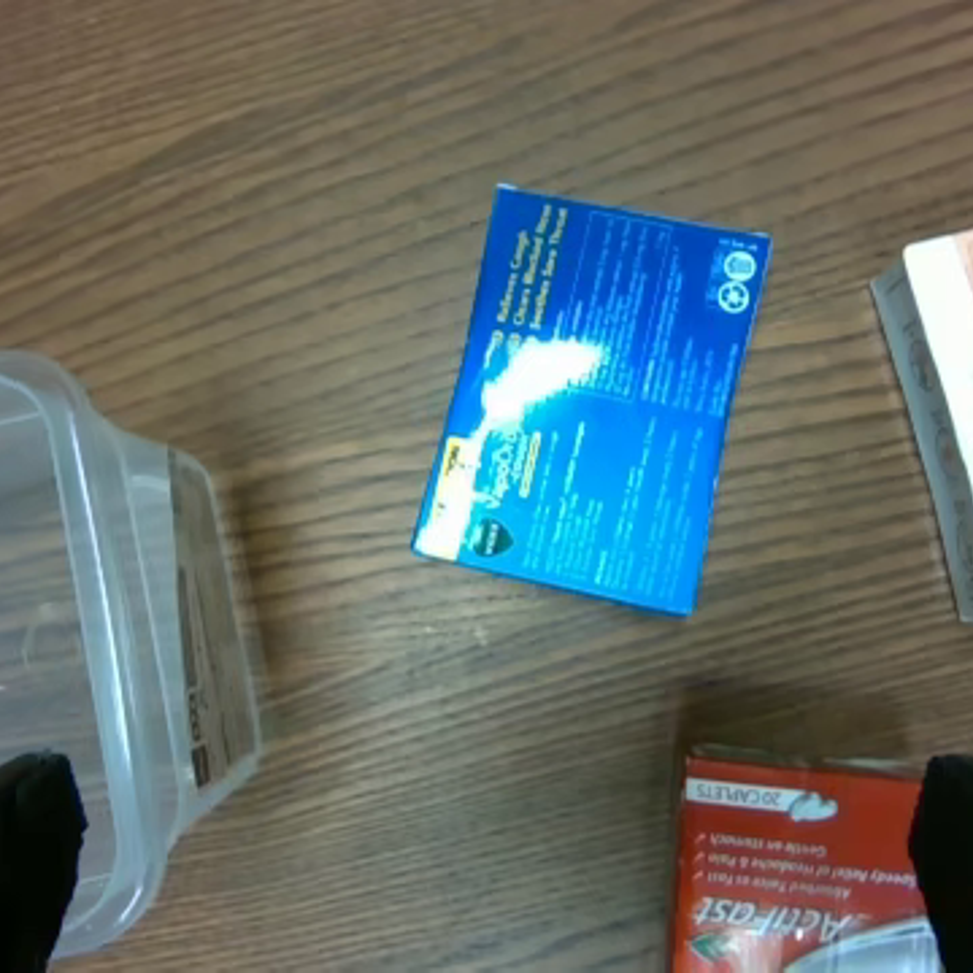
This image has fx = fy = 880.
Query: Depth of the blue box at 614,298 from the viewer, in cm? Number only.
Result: 25.3
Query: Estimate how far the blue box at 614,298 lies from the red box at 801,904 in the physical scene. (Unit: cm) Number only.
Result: 17.2
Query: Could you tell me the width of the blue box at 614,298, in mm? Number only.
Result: 76
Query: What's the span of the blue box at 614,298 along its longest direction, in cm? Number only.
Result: 11.0
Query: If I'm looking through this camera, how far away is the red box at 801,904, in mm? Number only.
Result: 230
